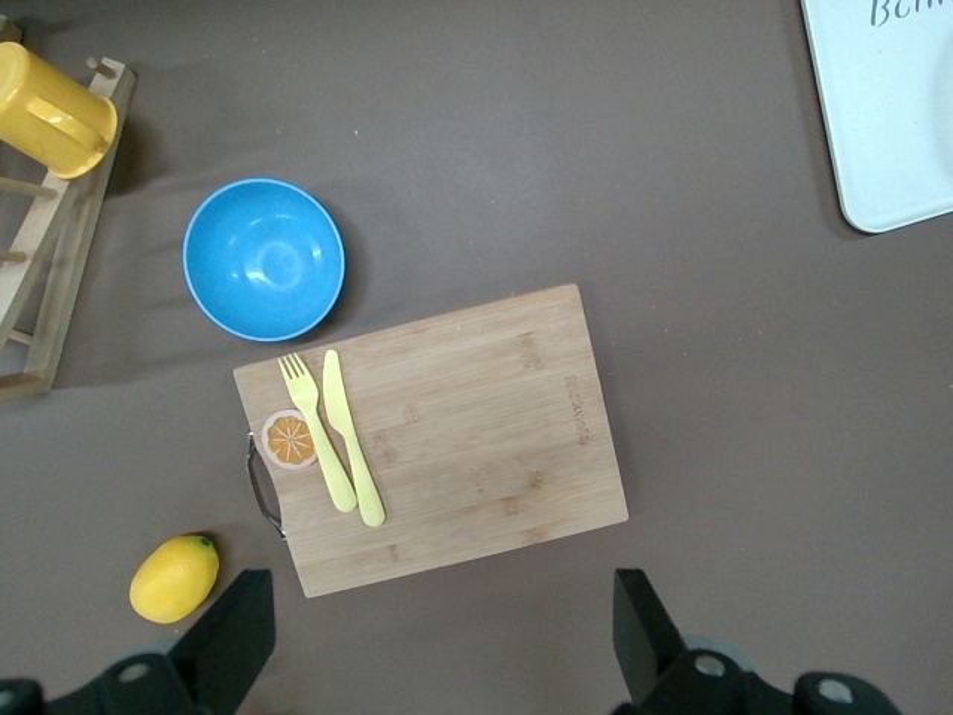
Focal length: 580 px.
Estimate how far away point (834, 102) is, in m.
0.524
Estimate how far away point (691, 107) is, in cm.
52.3
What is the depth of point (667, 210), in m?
0.535
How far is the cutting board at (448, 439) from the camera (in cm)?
55.1
